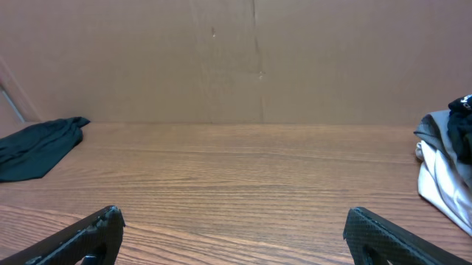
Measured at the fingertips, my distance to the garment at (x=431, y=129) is 44.7 cm.
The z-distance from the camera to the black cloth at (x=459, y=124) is 33.0 cm.
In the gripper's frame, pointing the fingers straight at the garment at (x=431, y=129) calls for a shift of 32.7 cm to the right and 9.0 cm down.
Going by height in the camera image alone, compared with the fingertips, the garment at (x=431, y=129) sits higher.
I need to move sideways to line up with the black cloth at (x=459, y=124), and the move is 31.3 cm to the right.
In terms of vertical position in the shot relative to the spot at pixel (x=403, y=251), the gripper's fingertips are further up.
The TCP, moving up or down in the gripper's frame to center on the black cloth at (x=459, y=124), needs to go 5.6 cm down.
